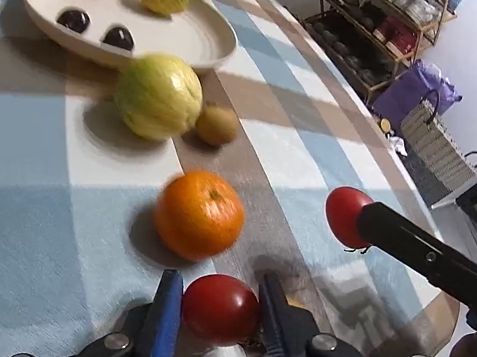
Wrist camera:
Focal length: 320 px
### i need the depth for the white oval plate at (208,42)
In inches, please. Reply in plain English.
The estimated depth of the white oval plate at (208,42) from the camera is 11.4 inches.

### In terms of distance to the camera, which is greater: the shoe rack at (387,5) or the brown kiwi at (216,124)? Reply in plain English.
Measured from the camera, the farther of the shoe rack at (387,5) and the brown kiwi at (216,124) is the shoe rack.

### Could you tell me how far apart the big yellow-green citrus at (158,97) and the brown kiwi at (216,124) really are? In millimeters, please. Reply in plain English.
In the real scene, the big yellow-green citrus at (158,97) and the brown kiwi at (216,124) are separated by 51 millimeters, point to point.

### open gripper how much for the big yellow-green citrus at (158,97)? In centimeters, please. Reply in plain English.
The big yellow-green citrus at (158,97) has a width of 4.8 centimeters.

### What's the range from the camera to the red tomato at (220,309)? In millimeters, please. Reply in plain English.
The estimated depth of the red tomato at (220,309) from the camera is 118 millimeters.

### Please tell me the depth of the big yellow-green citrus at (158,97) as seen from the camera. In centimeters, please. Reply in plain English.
From where the picture was taken, the big yellow-green citrus at (158,97) is about 15.7 centimeters away.

